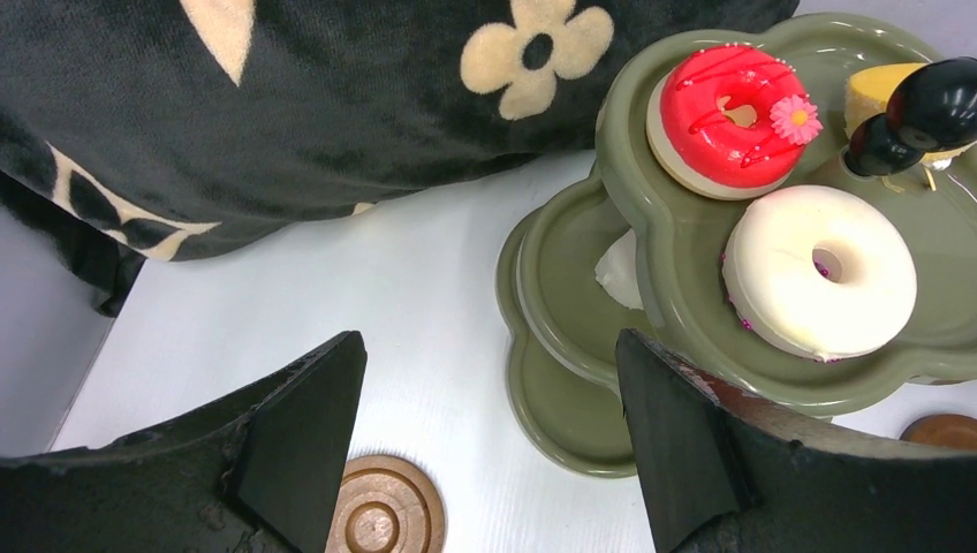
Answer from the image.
[request] Measuring the white donut at pixel <828, 317>'s sideways offset from the gripper along the camera's right-to-left axis, is it negative or positive?
[reply] negative
[request] If the two vertical halves of the frame changed places, would the white donut at pixel <828, 317> be found to the right of the centre line?
[reply] no
[request] In a top-to-bottom list of what's in the photo, would the white donut at pixel <828, 317> be placed ahead of the yellow cake?
[reply] no
